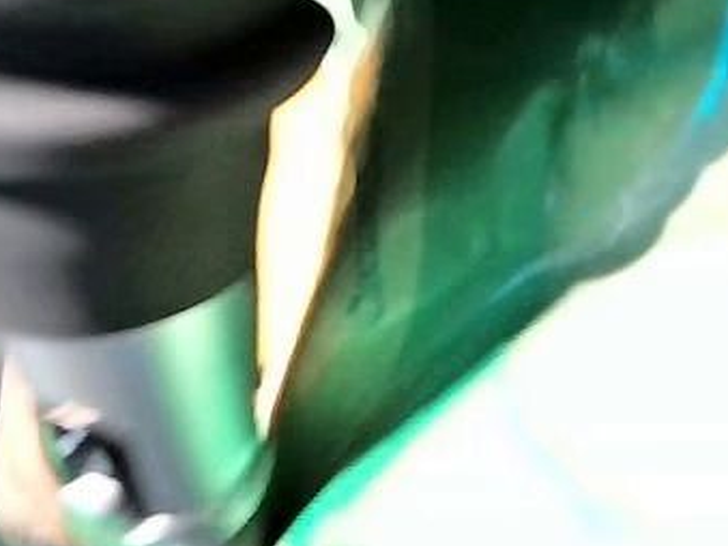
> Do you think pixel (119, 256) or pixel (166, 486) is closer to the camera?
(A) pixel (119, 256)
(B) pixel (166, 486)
(A) pixel (119, 256)
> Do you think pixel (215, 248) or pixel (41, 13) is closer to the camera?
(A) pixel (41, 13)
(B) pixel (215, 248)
(A) pixel (41, 13)
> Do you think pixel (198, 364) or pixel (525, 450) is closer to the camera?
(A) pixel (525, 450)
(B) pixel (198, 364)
(B) pixel (198, 364)
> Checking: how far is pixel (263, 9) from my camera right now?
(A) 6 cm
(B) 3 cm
(A) 6 cm
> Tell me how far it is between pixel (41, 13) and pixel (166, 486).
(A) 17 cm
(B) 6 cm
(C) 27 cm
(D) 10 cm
(B) 6 cm
